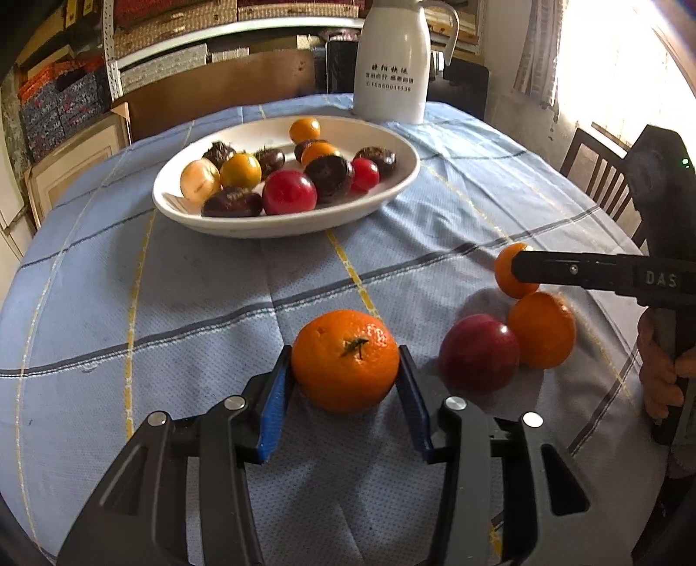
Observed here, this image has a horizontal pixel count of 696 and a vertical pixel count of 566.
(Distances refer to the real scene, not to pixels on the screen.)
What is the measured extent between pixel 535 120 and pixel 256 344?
1652 mm

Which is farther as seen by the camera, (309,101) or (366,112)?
(309,101)

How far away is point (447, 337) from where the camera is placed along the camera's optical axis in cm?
11.9

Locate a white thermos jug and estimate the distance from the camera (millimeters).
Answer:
(394,65), 325 millimeters

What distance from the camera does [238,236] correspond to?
0.160 m

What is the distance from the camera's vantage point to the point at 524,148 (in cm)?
36.7

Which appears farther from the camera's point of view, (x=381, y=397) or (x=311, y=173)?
(x=311, y=173)

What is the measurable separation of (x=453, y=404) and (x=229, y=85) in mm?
1217

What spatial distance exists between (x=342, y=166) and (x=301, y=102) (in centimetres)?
46.6

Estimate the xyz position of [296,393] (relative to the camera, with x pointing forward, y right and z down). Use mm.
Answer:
(120, -23, 51)

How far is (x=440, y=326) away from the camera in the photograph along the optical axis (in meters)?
0.148

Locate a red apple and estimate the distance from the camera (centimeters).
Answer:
(479,352), 10.3 centimeters

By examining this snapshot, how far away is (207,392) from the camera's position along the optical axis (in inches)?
4.58

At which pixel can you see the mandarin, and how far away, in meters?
(345,360), 0.093 meters

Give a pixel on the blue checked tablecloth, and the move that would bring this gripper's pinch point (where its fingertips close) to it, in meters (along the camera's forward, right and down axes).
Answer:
(196, 296), offset (0.025, -0.096, -0.028)

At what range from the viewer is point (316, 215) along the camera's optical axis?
0.149 m

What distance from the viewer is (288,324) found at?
0.147 m

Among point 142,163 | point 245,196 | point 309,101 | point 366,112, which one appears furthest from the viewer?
point 309,101

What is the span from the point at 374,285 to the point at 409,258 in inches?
1.43

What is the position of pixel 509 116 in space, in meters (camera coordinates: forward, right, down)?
(1.080, 0.944, -0.968)

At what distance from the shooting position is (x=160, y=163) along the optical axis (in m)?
0.308
